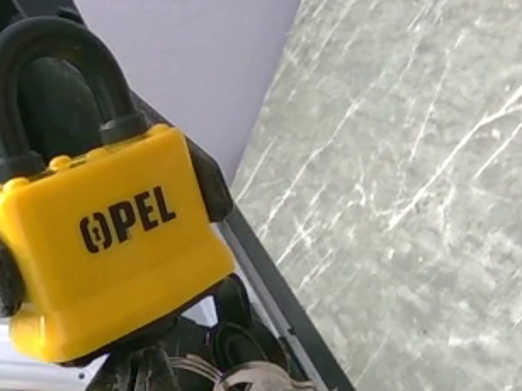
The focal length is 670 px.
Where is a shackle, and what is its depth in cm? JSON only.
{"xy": [36, 38], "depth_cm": 13.0}
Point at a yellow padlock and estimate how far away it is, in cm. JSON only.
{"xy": [111, 238], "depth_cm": 13.0}
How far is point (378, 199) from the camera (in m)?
0.54
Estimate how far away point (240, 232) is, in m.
0.78
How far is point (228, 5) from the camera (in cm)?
74.3
